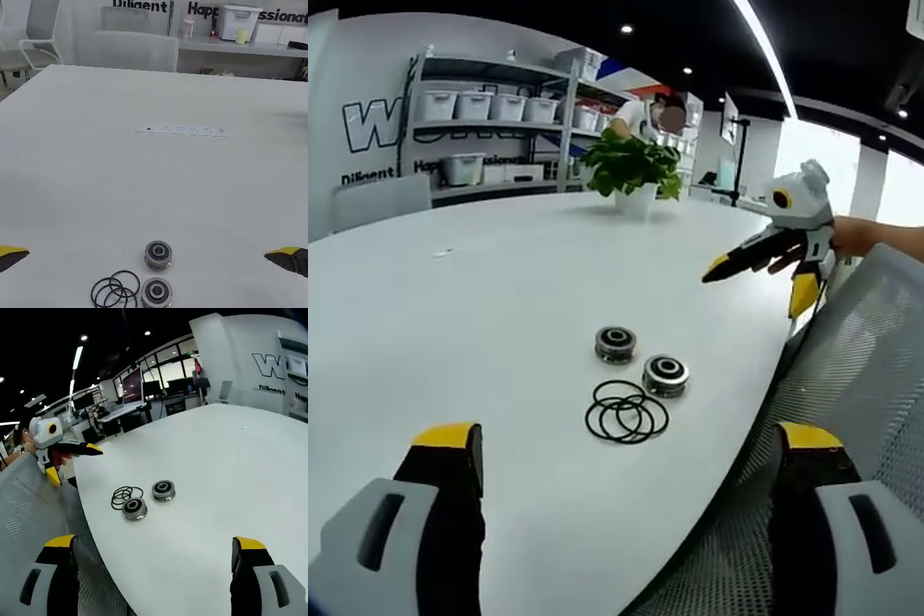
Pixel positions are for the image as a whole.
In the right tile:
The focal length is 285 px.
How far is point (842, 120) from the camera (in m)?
3.570
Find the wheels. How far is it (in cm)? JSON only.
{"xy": [615, 344], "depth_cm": 27.4}
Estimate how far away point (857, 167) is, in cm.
387.1
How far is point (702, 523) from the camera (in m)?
0.147
